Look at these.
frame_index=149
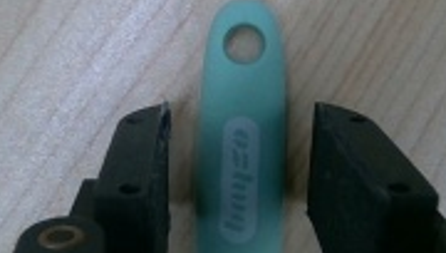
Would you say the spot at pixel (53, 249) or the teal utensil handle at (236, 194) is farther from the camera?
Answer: teal utensil handle at (236, 194)
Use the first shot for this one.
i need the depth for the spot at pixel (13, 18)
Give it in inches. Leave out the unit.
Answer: 4.3
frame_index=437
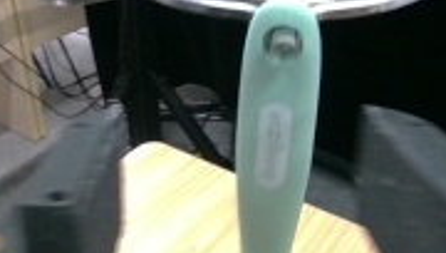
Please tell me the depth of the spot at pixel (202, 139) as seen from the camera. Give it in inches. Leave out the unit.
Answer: 67.8
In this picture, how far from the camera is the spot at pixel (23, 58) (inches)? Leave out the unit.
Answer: 67.8
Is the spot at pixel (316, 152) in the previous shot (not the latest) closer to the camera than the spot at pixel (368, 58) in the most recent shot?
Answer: yes
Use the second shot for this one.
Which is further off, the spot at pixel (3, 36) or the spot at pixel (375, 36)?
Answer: spot at pixel (3, 36)
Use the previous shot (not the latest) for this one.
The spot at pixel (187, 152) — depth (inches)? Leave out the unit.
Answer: 4.5
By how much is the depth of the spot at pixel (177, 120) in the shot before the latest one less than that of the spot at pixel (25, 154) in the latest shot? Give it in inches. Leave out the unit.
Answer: 66.3
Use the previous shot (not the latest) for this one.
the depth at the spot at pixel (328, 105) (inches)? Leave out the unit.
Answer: 4.0
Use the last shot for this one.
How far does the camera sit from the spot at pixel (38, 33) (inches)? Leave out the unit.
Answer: 68.9
